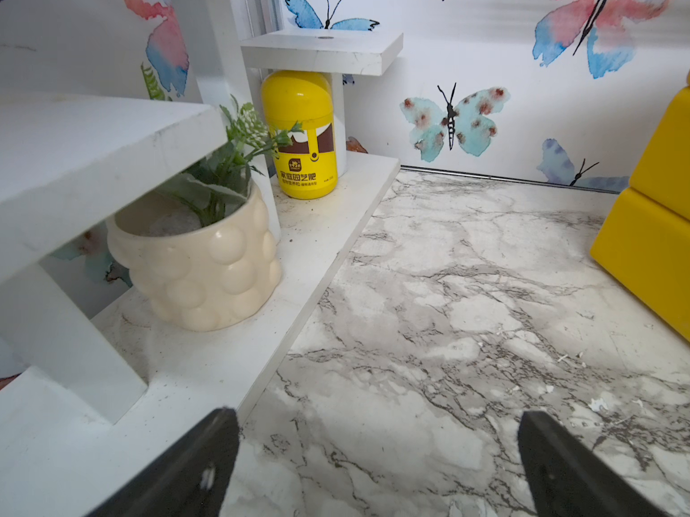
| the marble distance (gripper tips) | 17.4 cm |
